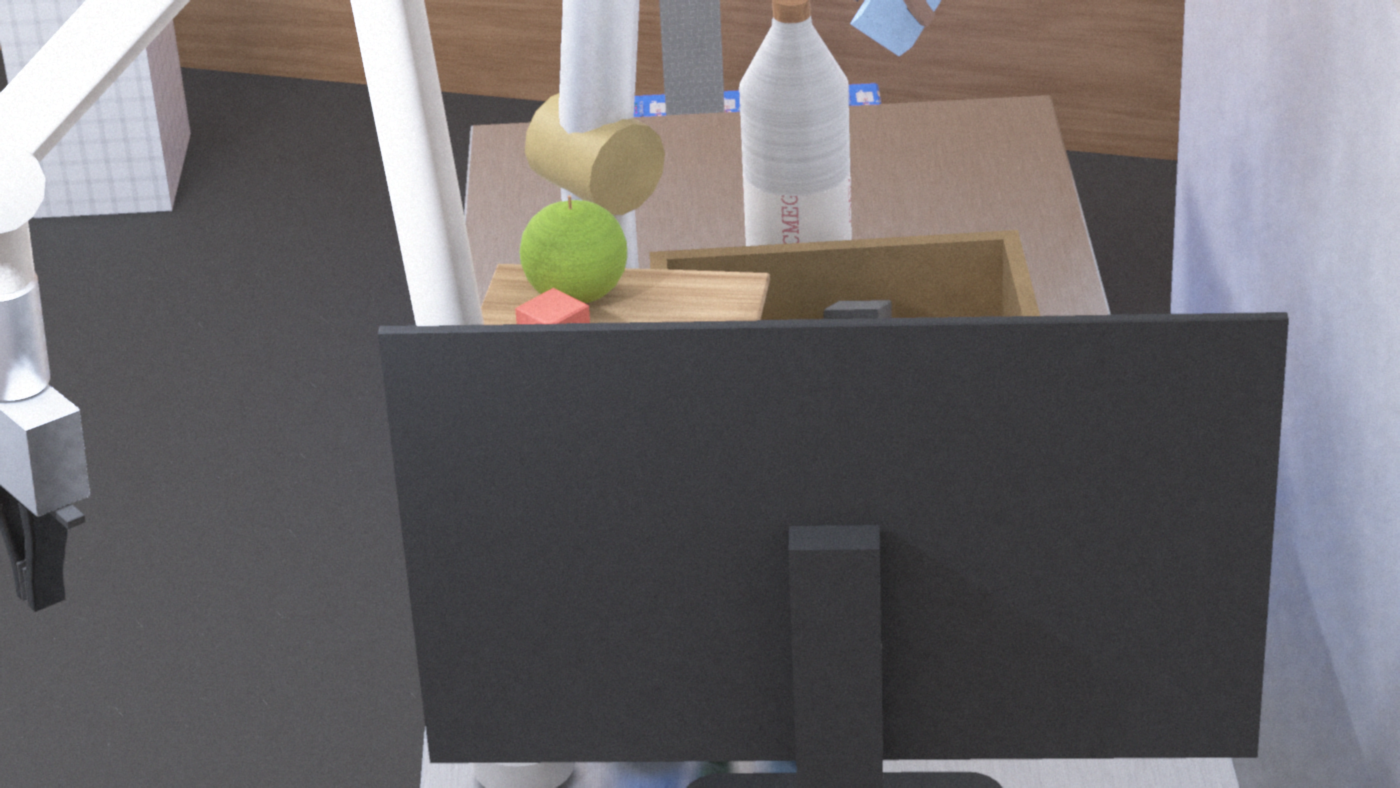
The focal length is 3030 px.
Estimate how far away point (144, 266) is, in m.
4.52
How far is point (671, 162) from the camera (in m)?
2.83
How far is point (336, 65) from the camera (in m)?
4.99
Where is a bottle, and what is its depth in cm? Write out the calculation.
Position in the image: (795, 136)
Endpoints: (741, 123), (848, 119)
Apparent span = √((848 − 741)² + (123 − 119)²) = 107 px
True span ≈ 8.7 cm
Depth = focal length × true span ÷ apparent span = 3030 × 8.7 ÷ 107 = 246.4 cm
